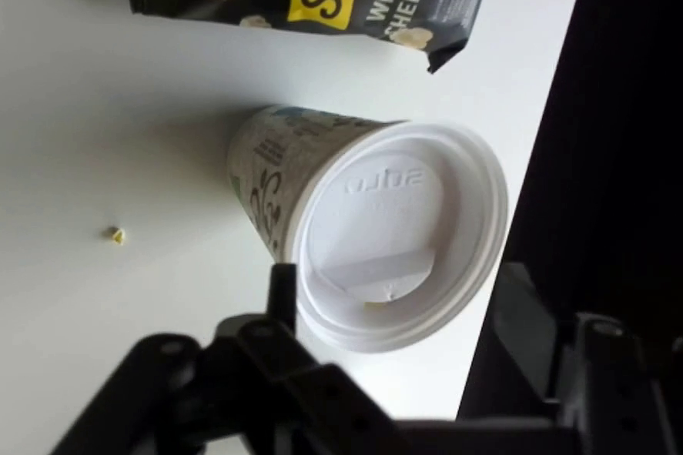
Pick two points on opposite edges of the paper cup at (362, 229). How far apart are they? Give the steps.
True size ≈ 8.6 cm
Edges: (348, 349), (375, 123)
Size in the image = √((375 - 348)² + (349 - 123)²) = 228 px
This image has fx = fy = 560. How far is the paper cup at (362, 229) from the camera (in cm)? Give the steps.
Depth = focal length · true size / size in the image = 560 · 8.6 / 228 = 21.1 cm
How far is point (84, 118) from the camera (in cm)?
25.9
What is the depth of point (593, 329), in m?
0.12
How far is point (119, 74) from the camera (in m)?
0.26
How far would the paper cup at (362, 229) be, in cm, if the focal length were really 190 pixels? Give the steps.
Depth = focal length · true size / size in the image = 190 · 8.6 / 228 = 7.2 cm
